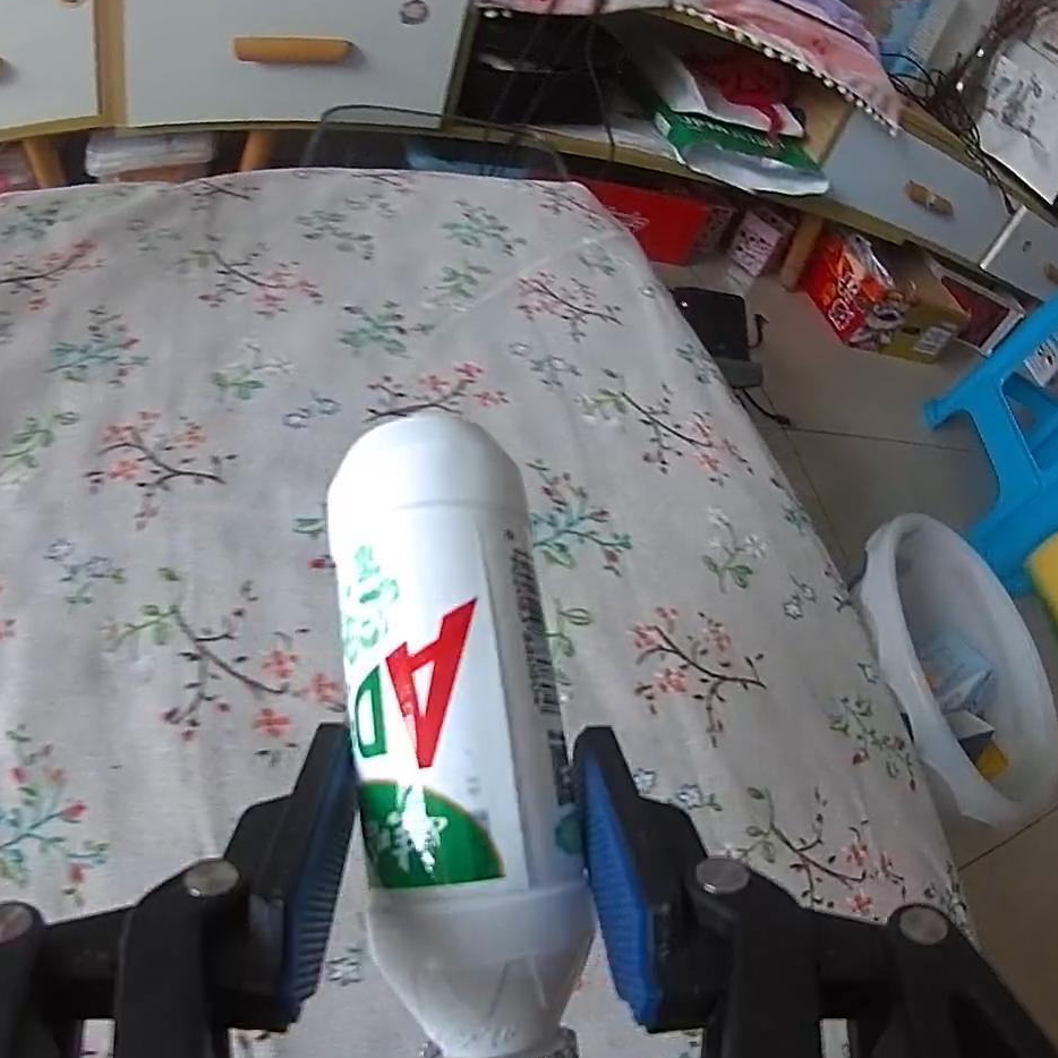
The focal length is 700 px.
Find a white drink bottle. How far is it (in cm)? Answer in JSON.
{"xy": [478, 890], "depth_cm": 9.3}
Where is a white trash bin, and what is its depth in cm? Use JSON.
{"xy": [926, 583], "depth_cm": 37.6}
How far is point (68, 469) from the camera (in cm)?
23.4
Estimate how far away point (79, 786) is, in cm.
18.1
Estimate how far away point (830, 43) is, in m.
0.649
